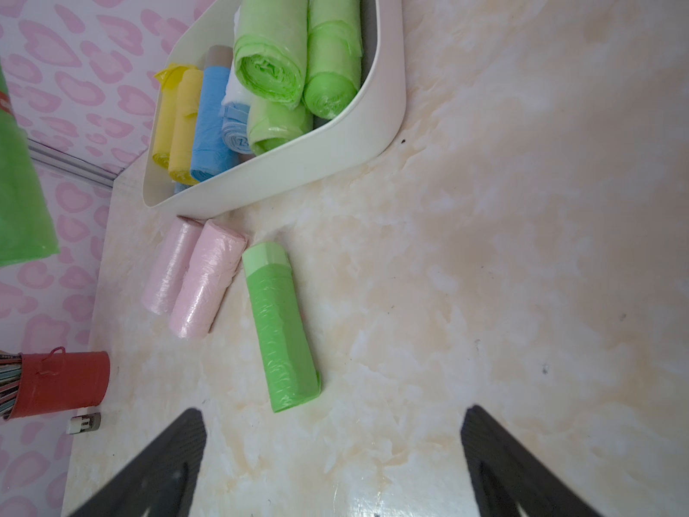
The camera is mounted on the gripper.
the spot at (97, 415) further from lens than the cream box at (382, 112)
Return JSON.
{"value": true}
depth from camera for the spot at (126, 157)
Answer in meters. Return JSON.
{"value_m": 0.681}
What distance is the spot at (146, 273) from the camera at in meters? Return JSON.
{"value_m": 0.503}
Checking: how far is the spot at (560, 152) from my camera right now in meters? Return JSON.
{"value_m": 0.206}
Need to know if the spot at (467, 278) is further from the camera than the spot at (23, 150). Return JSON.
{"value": true}
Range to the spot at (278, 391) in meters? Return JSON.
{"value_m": 0.240}
